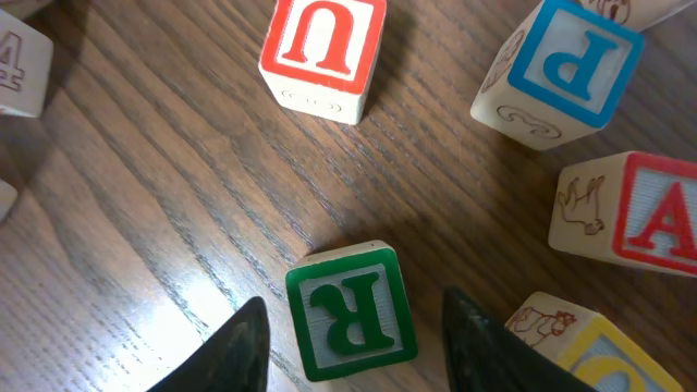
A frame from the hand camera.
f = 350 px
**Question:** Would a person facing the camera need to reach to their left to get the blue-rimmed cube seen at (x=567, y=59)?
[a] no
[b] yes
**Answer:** [b] yes

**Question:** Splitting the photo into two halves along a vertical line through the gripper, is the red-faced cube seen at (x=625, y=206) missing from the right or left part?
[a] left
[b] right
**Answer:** [a] left

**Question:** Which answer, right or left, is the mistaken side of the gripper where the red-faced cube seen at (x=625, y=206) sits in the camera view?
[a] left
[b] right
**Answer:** [a] left

